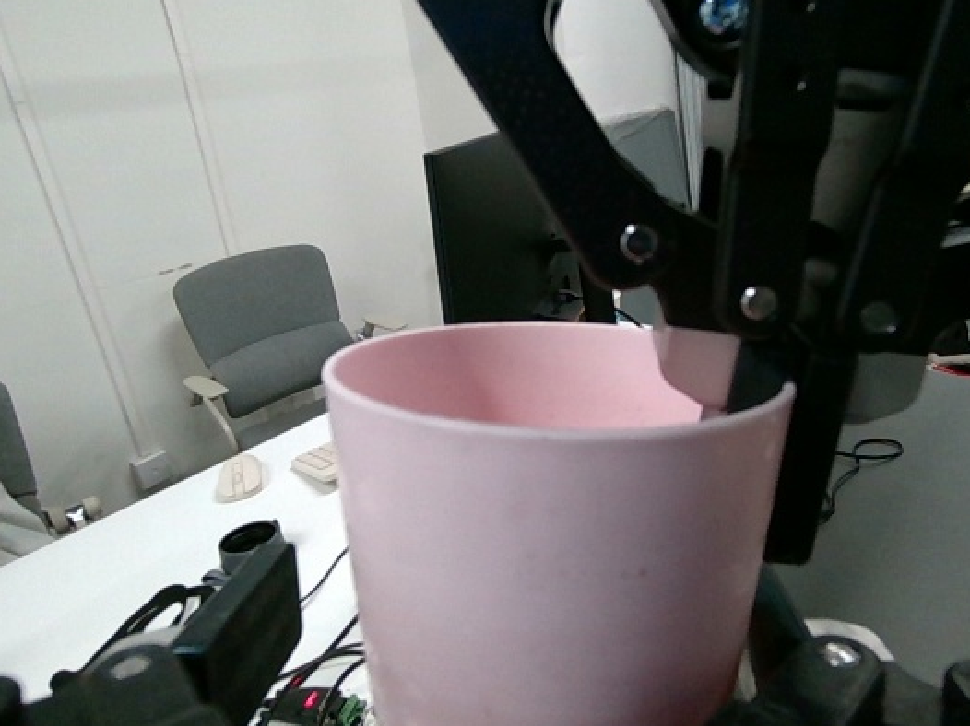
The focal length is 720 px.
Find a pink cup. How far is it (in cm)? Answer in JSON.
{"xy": [555, 529], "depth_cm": 8.8}
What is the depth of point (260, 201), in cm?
224.4
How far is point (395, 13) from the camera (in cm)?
251.6
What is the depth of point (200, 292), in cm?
196.7
